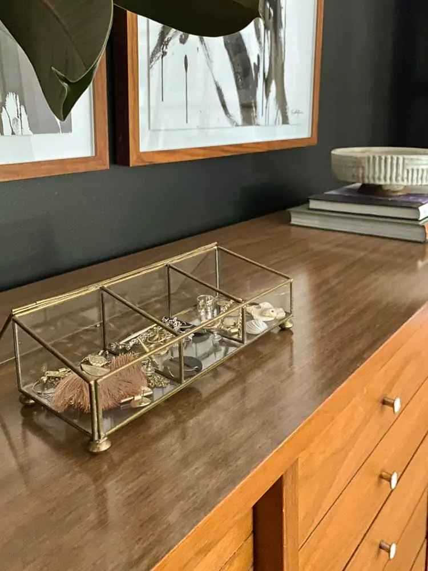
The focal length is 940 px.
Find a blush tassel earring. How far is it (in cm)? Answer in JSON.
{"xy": [106, 388], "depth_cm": 75.0}
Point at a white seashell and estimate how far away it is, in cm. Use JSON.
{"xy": [266, 312], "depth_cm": 90.7}
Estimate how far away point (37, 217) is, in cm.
108.5
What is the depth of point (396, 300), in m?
0.993
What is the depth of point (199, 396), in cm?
78.8
